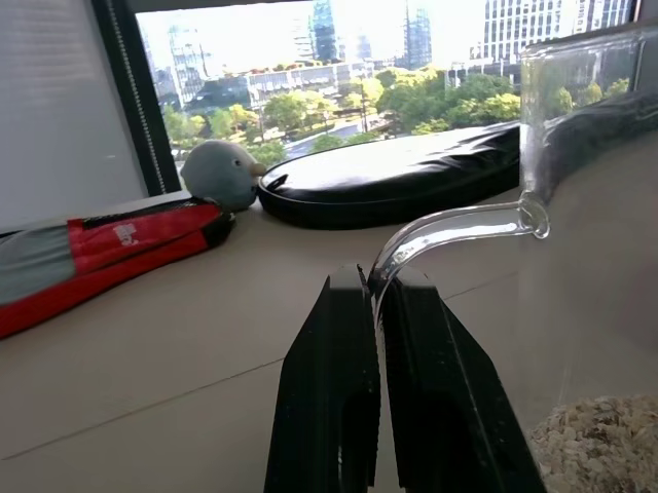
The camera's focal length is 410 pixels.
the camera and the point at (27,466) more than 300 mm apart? no
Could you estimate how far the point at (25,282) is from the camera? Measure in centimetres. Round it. 25 cm
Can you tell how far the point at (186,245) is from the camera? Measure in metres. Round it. 0.30 m
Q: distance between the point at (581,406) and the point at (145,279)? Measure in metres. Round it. 0.25 m
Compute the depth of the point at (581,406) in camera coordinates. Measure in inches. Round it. 5 in
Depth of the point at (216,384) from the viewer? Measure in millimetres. 161 mm
